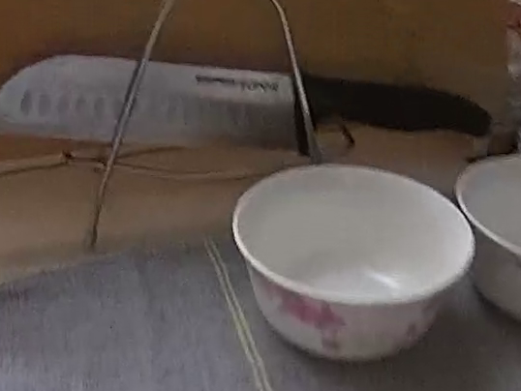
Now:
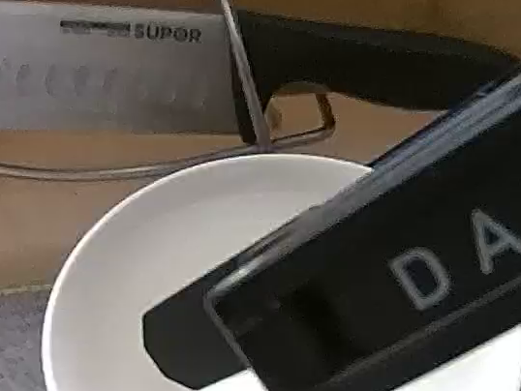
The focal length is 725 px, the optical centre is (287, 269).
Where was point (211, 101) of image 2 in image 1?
[282, 128]
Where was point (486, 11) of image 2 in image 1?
[442, 69]
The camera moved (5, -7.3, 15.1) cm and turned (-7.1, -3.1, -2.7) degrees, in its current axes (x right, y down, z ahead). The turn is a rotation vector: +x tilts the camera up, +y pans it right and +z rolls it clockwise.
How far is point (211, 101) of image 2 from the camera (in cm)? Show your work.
In image 1: (282, 128)
Lens distortion: small
Corrected for the turn = (282, 128) rotated by (7.1, 3.1, 2.7) degrees = (331, 33)
Shift in x = 331 - 211 = 120 px
Pixels from centre = 331 - 287 = 44 px
Depth = (focal length × move right - pixels from centre × move ahead) / shift = (725 × 5 - 44 × 15.1) / 120 = (3625 - 664.4) / 120 = 2960.6 / 120 = 24.7 cm
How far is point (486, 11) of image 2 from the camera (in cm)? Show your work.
In image 1: (442, 69)
Lens distortion: too large to triangulate
Depth ≈ 26.4 cm
